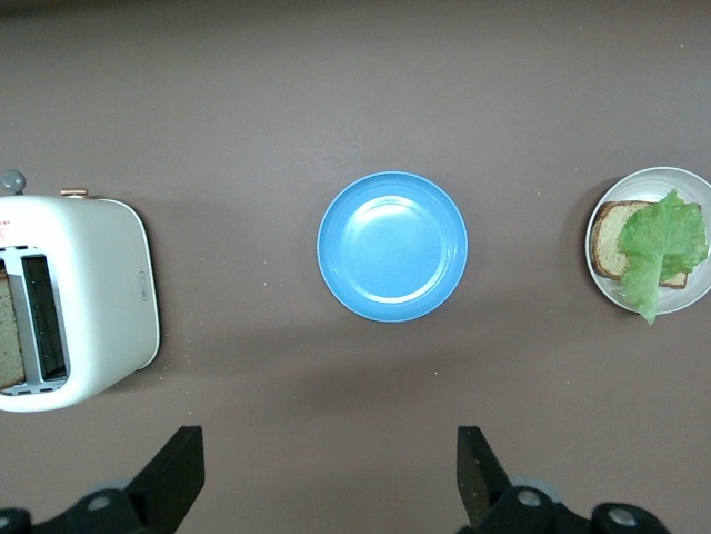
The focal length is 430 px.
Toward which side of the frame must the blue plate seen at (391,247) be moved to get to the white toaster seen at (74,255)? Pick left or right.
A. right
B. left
B

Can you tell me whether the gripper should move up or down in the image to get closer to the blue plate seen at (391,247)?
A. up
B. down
A

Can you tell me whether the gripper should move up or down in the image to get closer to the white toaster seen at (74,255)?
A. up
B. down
A

